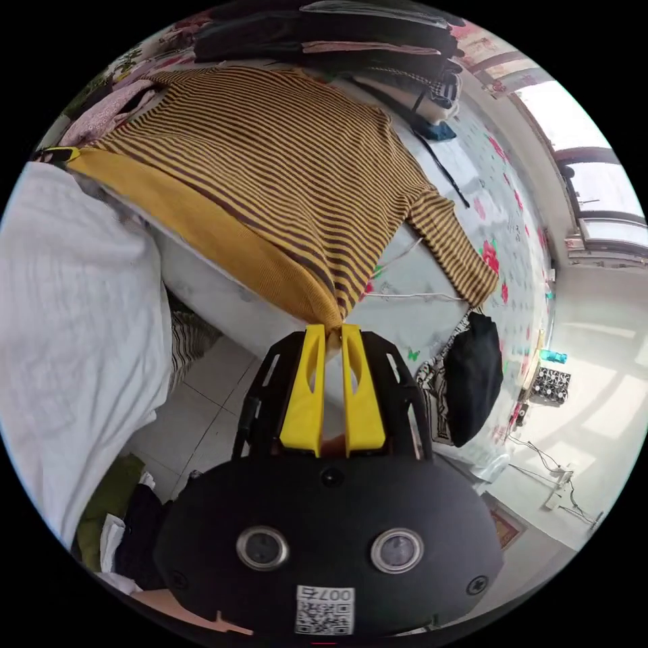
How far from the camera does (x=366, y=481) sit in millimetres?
42
